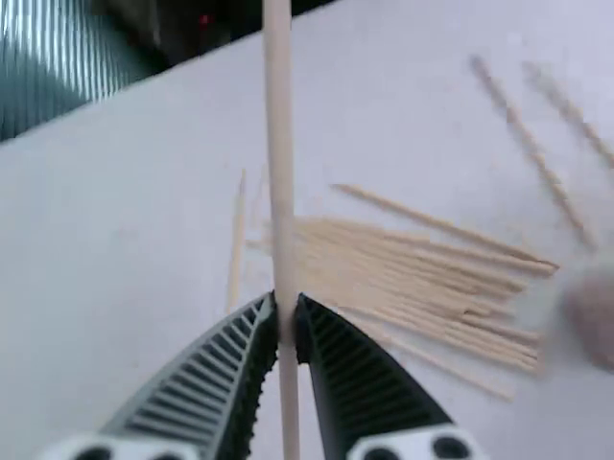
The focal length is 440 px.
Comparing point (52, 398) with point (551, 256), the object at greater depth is point (52, 398).
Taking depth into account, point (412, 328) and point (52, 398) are thirty-three centimetres apart.
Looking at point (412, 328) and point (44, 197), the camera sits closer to point (412, 328).
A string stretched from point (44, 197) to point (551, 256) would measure forty-seven centimetres.
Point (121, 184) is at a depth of forty-four centimetres.
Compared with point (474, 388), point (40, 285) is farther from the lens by twelve centimetres.
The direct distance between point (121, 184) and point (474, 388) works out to thirty-six centimetres.
